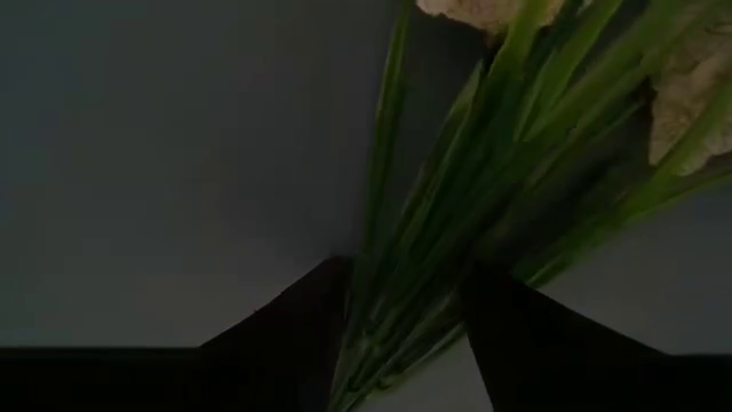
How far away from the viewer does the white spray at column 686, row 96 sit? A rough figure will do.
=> 0.08 m
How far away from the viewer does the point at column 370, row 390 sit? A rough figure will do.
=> 0.12 m
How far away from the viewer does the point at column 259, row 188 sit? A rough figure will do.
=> 0.10 m
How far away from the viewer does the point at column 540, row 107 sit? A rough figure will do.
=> 0.08 m
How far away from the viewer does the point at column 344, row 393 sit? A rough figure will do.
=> 0.12 m
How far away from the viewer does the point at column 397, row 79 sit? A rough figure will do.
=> 0.09 m
